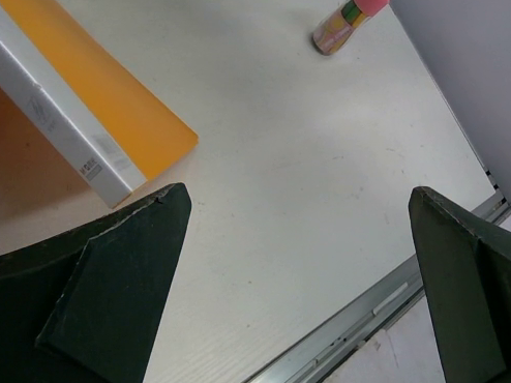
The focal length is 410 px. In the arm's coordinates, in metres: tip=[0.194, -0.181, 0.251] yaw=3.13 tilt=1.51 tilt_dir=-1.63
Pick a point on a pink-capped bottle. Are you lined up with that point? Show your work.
Pink-capped bottle: at (350, 17)
Going straight down, the gripper lands at: (117, 311)
Gap right in the picture ≈ 0.171 m
Gap up in the picture ≈ 0.385 m
Picture right, in the arm's axes = (cos(yaw), sin(yaw)) = (cos(3.13), sin(3.13)) = (-1.000, 0.012)
Picture up, in the arm's axes = (-sin(yaw), cos(yaw)) = (-0.012, -1.000)
Move = gap right · picture right + gap up · picture up = 0.171 · (-1.000, 0.012) + 0.385 · (-0.012, -1.000) = (-0.176, -0.383) m
Goal = tip + move = (0.194, -0.181) + (-0.176, -0.383) = (0.018, -0.564) m
Length of the move = √((-0.176)² + (-0.383)²) = 0.422 m
Lined up (within 0.02 m)? 0.422 ≥ 0.02, so no
